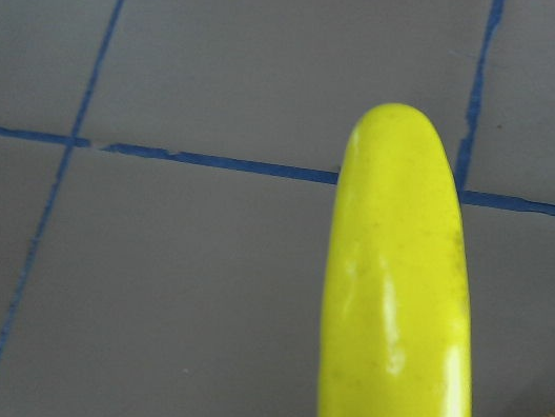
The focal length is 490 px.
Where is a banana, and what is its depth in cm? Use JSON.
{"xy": [395, 379], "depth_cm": 11.2}
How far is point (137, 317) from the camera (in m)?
0.429
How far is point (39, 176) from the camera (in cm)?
51.1
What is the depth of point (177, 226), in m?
0.437
